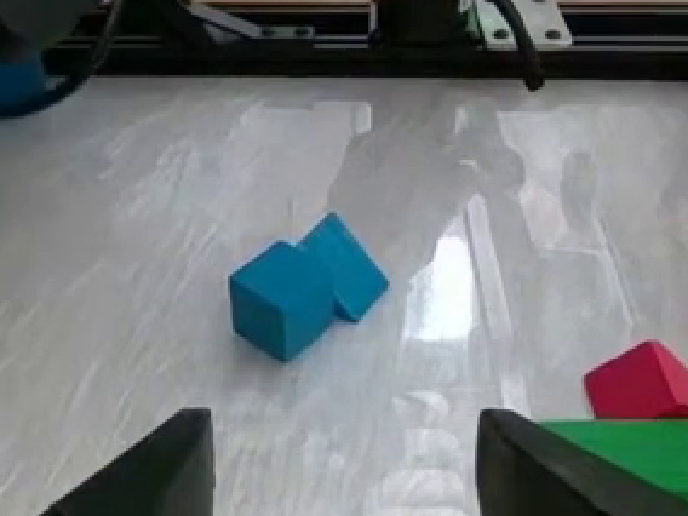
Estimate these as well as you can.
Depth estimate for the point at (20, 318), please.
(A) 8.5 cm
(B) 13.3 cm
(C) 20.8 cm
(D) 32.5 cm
D
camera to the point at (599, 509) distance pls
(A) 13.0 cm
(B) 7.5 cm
B
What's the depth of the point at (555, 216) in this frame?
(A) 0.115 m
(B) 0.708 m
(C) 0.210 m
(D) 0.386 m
D
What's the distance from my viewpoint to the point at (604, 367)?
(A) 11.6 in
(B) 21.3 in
A
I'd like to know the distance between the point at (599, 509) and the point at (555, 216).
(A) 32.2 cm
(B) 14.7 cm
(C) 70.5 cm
A
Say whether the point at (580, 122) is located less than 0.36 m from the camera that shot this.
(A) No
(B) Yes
A
